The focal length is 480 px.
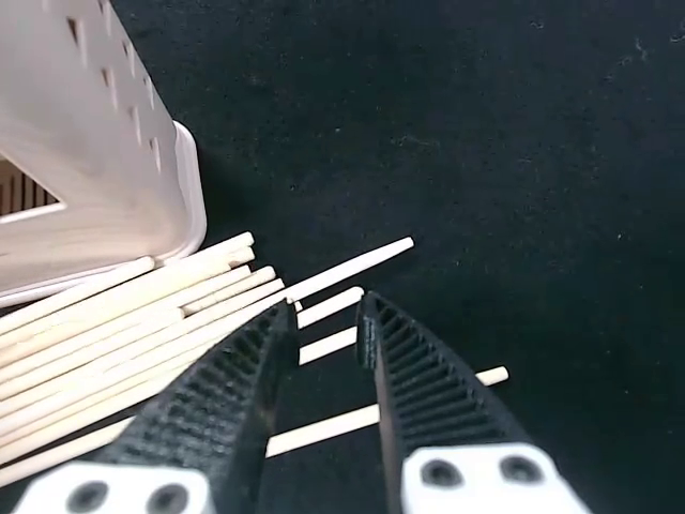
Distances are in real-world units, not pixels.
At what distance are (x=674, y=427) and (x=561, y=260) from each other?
6.6 centimetres

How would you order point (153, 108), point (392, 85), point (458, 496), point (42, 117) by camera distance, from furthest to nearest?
point (392, 85) > point (153, 108) > point (42, 117) > point (458, 496)

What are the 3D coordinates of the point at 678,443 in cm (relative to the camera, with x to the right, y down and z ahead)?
(11.3, 6.4, 16.1)

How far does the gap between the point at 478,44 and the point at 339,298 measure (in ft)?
0.45

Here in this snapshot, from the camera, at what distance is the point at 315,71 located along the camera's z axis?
0.742ft

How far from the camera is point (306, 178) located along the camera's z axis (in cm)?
20.5

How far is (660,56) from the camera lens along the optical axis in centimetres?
21.7

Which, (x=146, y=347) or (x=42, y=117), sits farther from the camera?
(x=146, y=347)

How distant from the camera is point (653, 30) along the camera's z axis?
0.22 meters

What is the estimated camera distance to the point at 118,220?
156 mm

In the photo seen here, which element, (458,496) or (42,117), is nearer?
(458,496)

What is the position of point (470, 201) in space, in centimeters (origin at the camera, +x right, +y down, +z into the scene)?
(5.4, -1.9, 19.6)

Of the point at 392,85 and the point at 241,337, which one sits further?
the point at 392,85

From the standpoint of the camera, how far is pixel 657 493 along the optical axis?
156mm

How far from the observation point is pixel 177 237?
18.6 centimetres

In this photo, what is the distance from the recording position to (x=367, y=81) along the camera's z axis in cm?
22.2

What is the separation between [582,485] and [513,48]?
0.592 ft

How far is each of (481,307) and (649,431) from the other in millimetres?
67

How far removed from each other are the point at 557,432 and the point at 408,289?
6.9 centimetres

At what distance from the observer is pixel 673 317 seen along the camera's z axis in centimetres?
17.5

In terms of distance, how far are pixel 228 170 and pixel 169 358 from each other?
0.266ft

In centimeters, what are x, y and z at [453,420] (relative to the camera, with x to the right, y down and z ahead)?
(2.2, 3.2, 9.2)

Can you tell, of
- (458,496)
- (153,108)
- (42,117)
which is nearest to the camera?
(458,496)
